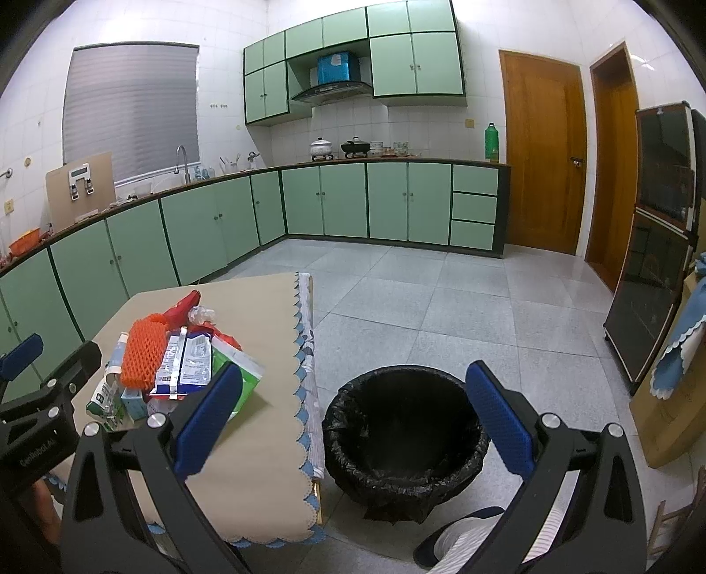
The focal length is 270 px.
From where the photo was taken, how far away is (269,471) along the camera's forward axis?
221 millimetres

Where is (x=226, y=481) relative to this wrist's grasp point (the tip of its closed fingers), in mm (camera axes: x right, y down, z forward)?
(-134, 163, 75)

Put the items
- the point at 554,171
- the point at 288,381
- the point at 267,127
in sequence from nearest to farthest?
the point at 288,381, the point at 554,171, the point at 267,127

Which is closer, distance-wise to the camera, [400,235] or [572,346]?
[572,346]

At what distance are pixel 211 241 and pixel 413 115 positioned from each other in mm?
2143

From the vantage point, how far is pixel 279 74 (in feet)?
6.658

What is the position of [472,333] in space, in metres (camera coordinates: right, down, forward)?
(0.559, 0.209, 1.192)

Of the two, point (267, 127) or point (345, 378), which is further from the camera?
point (267, 127)

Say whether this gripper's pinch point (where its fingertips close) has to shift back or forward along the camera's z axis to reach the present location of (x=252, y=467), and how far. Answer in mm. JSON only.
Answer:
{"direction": "forward", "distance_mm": 94}

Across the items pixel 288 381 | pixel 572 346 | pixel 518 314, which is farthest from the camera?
pixel 518 314

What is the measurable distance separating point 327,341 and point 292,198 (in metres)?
1.813

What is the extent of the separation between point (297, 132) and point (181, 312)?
295.0cm

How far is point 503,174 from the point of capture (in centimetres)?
168.6

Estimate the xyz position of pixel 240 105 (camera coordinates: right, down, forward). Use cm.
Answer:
(-127.1, -204.6, 229.9)

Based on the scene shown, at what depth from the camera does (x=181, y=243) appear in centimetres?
163.0

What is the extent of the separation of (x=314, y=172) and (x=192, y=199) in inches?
45.24

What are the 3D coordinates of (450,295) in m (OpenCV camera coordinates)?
(0.559, 0.035, 1.526)

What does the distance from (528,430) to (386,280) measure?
1708 millimetres

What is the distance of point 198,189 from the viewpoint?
1.663m

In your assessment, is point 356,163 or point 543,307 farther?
point 356,163

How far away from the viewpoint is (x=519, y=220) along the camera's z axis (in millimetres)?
2213

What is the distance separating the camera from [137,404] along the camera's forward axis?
24.1 centimetres

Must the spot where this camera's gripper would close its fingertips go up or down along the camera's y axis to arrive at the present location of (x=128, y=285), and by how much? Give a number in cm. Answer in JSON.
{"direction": "up", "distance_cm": 6.6}

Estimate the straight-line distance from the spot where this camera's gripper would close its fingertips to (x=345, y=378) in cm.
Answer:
94.3

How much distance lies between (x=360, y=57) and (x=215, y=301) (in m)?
2.826

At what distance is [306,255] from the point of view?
7.416 ft

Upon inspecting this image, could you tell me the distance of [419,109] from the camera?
212.7 cm
